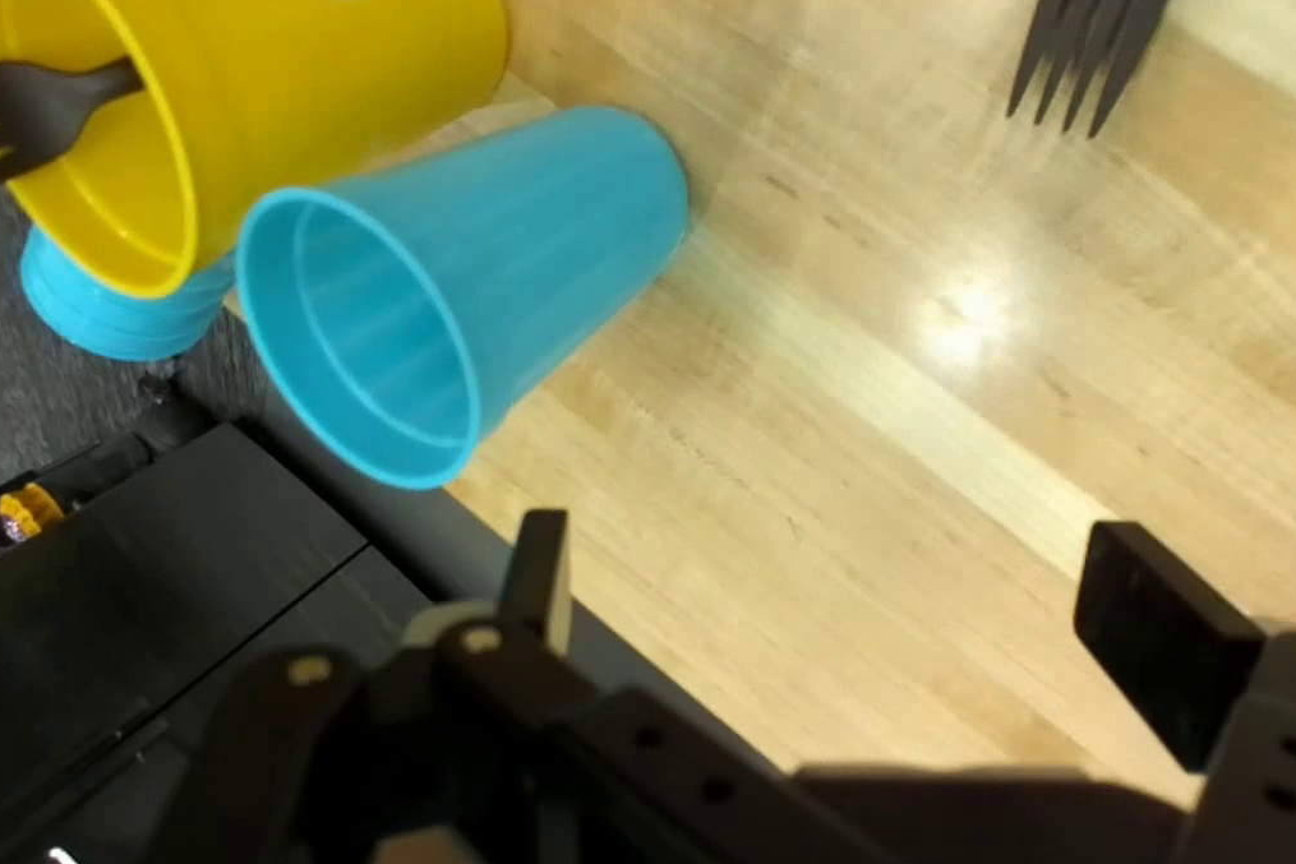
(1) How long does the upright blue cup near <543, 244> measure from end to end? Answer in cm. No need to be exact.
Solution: 12 centimeters.
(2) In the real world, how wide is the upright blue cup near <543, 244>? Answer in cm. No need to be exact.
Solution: 6 centimeters.
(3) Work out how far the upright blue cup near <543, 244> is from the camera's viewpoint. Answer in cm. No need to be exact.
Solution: 22 centimeters.
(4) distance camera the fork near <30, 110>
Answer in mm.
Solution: 237 millimeters.
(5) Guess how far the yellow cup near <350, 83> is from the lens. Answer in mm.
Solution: 239 millimeters.
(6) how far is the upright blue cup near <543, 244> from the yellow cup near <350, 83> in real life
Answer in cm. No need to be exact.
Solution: 7 centimeters.
